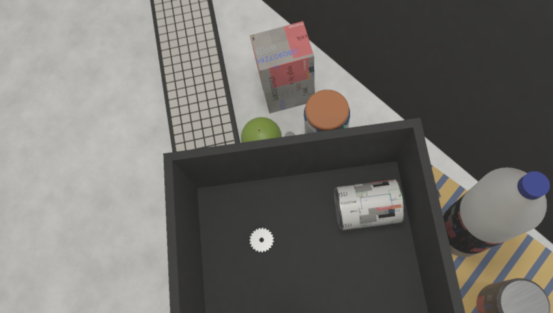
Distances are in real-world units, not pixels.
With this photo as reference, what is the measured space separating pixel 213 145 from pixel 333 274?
1.065 ft

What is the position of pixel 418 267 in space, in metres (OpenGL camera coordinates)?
(0.242, -0.190, -0.845)

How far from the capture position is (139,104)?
993 millimetres

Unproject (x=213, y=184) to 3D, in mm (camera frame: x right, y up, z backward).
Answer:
(-116, -52, -914)

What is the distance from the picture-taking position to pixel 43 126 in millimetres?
995

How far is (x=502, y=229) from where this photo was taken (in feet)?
2.062

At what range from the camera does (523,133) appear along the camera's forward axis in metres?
1.240

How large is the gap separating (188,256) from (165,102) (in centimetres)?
33.8

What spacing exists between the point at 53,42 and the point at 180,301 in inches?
26.27

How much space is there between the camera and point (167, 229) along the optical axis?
0.731m

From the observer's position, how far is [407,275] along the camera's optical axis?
2.764 feet

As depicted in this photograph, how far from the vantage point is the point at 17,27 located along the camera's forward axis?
3.537 feet

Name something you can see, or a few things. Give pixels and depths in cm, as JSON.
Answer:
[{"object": "bottle", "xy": [496, 210], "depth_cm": 61.9}, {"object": "jar", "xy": [326, 111], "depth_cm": 81.7}, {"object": "gear", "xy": [259, 236], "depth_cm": 87.3}, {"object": "can", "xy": [369, 204], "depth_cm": 81.3}]

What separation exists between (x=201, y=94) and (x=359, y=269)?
44.5 centimetres

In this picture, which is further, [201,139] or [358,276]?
[201,139]

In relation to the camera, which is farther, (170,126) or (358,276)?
(170,126)

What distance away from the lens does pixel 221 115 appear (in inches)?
37.62

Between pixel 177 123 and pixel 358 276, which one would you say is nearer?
pixel 358 276
